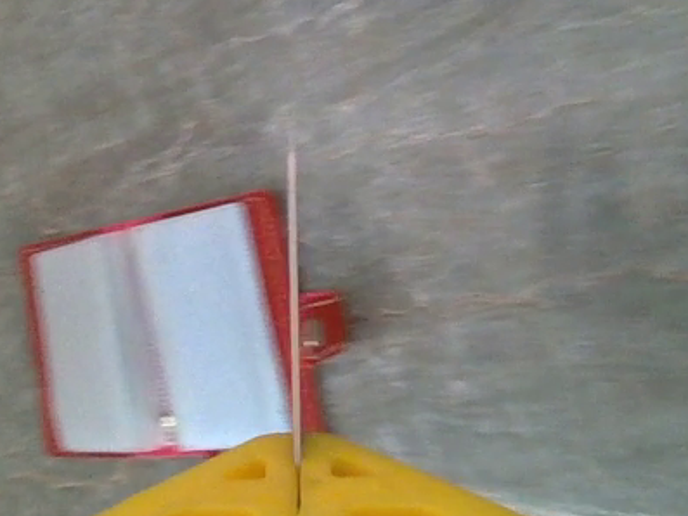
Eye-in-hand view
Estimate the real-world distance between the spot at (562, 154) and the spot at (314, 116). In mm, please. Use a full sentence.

The 3D distance between the spot at (562, 154) and the spot at (314, 116) comes to 88 millimeters.

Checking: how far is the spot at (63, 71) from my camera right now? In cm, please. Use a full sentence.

Looking through the camera, the spot at (63, 71) is about 30 centimeters away.

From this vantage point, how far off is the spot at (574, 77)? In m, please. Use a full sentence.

In this image, the depth of the spot at (574, 77) is roughly 0.20 meters.

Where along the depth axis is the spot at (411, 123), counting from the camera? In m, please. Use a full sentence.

In this image, the depth of the spot at (411, 123) is roughly 0.23 meters.

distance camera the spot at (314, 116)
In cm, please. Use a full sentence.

The z-distance from the camera to the spot at (314, 116) is 24 centimeters.

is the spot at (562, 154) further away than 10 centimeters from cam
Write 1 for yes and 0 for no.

1

